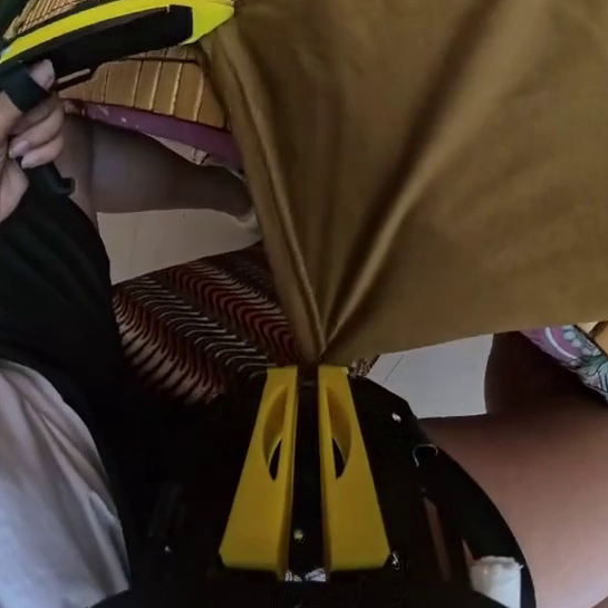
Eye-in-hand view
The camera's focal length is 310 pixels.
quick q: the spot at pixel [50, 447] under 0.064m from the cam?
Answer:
Nope
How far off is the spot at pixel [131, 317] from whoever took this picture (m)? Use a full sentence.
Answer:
The distance between the camera and the spot at pixel [131, 317] comes out to 0.330m.
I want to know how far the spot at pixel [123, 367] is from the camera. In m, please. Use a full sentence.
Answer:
The spot at pixel [123, 367] appears at a camera distance of 0.276m.
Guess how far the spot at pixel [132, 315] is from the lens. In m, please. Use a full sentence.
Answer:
Measured from the camera, the spot at pixel [132, 315] is 0.332m away.
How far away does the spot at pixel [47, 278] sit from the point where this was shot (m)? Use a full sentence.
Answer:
The distance between the lens and the spot at pixel [47, 278] is 0.249m.
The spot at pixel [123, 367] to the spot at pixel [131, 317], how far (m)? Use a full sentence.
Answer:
The distance of the spot at pixel [123, 367] from the spot at pixel [131, 317] is about 0.074m.
